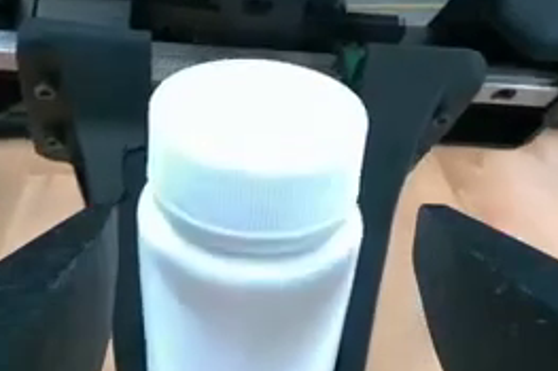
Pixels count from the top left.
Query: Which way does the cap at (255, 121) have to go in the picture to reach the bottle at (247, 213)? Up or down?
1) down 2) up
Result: 1
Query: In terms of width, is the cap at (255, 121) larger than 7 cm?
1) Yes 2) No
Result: 2
